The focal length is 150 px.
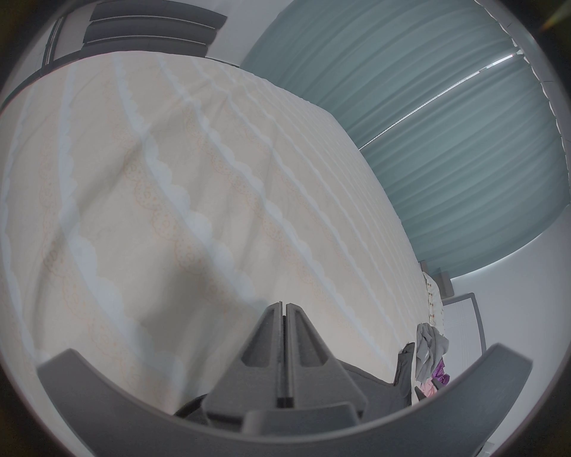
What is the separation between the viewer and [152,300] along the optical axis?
0.233ft

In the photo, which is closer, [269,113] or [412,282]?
[269,113]

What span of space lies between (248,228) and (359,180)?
51.9 centimetres

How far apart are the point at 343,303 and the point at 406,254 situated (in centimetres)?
71.2

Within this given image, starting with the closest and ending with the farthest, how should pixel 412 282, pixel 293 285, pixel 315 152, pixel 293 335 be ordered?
pixel 293 335
pixel 293 285
pixel 315 152
pixel 412 282

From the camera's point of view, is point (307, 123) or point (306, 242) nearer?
point (306, 242)

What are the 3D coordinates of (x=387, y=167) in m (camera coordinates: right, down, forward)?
(0.866, -0.517, 1.101)

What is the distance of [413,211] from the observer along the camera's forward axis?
1.15m

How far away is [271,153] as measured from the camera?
20.8cm

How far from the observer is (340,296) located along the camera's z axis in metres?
0.19

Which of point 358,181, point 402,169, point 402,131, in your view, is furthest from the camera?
point 402,169

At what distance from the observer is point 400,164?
1.04 m

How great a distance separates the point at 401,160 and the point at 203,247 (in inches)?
58.29

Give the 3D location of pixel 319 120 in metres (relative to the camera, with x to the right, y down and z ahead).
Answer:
(0.148, -0.458, 0.563)

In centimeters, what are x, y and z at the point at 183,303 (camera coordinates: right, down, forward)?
(-6.5, 4.8, 8.2)

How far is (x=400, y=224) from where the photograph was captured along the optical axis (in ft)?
2.90

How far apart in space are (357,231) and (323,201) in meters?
0.11

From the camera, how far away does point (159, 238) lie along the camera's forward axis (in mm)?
87

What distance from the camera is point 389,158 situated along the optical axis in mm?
1061

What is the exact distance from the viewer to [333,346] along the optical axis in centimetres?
14.7

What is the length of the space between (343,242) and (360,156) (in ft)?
2.81

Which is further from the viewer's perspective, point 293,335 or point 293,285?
point 293,285

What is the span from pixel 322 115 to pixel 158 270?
0.89 metres
